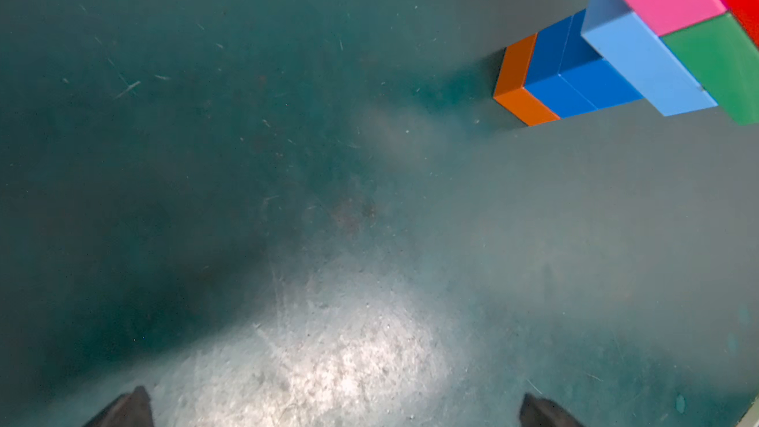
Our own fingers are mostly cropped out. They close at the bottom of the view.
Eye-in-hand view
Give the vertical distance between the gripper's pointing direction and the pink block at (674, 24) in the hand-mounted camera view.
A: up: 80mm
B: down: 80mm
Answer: A
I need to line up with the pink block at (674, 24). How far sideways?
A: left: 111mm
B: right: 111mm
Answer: B
